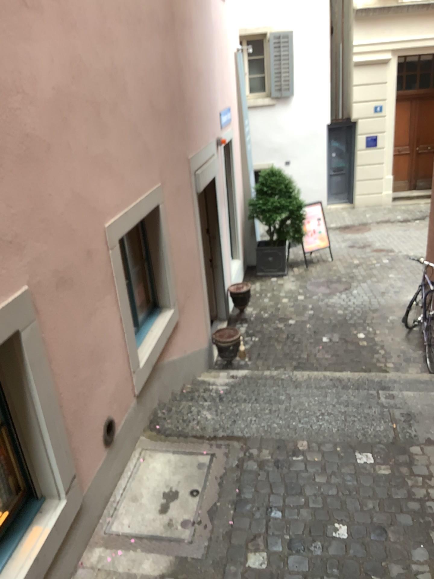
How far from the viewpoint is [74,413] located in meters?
2.52

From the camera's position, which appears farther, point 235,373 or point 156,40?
point 235,373

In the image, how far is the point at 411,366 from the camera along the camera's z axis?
4.78m

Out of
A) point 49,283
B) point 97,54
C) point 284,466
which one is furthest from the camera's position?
point 284,466

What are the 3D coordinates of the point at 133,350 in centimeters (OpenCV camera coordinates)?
(-57, 47, 336)

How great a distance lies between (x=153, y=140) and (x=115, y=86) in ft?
2.65

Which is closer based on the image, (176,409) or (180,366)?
(176,409)

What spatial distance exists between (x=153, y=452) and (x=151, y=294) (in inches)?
48.9

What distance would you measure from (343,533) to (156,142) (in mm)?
3038

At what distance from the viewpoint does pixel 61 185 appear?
2383mm

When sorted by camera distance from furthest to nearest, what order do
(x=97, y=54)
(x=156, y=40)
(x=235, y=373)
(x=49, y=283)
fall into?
(x=235, y=373)
(x=156, y=40)
(x=97, y=54)
(x=49, y=283)

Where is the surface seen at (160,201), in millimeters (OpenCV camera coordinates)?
(-448, -659, 3918)

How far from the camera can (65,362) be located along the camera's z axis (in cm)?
242

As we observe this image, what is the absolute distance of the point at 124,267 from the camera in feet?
10.7

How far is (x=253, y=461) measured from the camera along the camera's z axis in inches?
122

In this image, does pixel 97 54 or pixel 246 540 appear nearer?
pixel 246 540

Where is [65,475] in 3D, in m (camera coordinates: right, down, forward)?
(-0.73, 0.93, 2.37)

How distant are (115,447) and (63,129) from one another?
6.31 ft

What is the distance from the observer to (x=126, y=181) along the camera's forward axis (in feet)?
10.7

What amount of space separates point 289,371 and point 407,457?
197 centimetres

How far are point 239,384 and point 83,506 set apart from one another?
215 cm

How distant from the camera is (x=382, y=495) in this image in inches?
109

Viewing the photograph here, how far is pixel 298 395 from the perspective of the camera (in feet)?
13.0
